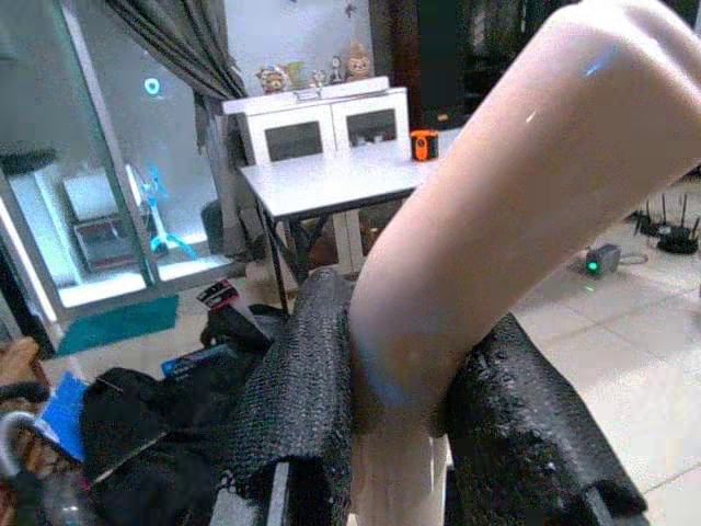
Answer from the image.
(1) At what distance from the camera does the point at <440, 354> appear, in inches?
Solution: The point at <440, 354> sits about 2.6in away.
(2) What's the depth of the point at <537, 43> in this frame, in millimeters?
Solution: 61mm from the camera.
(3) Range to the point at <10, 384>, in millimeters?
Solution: Looks like 873mm.
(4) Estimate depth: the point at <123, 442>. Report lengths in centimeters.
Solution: That's 88.6cm.
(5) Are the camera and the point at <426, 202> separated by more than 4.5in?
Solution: Nope
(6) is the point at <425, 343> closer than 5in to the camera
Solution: Yep
